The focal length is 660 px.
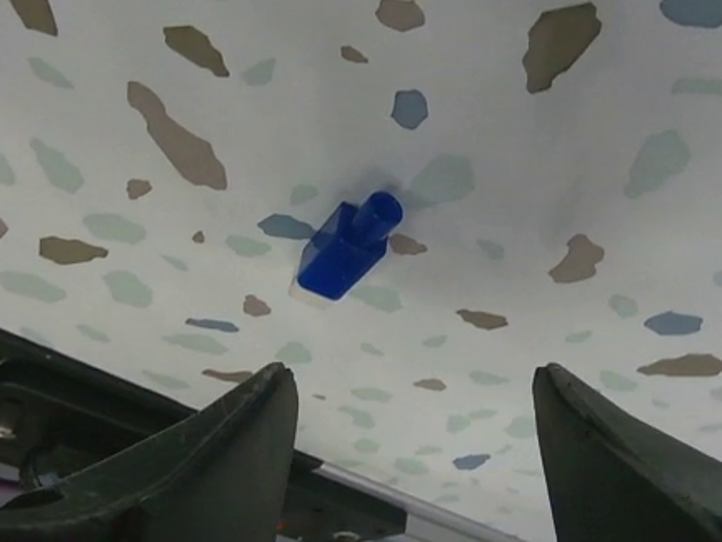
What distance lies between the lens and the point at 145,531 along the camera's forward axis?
68mm

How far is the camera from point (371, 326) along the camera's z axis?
199 mm

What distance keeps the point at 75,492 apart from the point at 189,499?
13 mm

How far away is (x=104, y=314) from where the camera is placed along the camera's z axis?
21.3 cm

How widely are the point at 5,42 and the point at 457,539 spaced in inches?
12.93

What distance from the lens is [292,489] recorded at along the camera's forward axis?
29.8 cm

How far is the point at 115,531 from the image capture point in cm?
6.2

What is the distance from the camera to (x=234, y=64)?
130mm

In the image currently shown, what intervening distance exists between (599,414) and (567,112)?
5.9cm

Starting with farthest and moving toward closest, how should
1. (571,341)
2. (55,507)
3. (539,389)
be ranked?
(571,341) → (539,389) → (55,507)

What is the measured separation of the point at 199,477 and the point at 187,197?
3.65 inches

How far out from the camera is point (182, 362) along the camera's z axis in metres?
0.232

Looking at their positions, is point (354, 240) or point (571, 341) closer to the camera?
point (354, 240)

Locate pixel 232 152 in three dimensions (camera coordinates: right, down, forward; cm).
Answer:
(-2.8, -2.6, 14.8)

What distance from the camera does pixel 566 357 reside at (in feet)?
0.653

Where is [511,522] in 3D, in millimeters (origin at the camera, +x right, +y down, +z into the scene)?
(79, 133, 337)

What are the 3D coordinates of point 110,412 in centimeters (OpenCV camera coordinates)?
(-9.5, 5.4, 25.8)

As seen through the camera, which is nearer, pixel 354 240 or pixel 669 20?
pixel 669 20

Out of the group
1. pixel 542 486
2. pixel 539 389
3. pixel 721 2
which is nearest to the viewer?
pixel 721 2

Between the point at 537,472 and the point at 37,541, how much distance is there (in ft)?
0.844

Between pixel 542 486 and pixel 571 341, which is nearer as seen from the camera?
pixel 571 341

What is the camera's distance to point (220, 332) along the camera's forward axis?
0.697 ft

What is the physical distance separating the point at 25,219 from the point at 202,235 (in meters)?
0.046
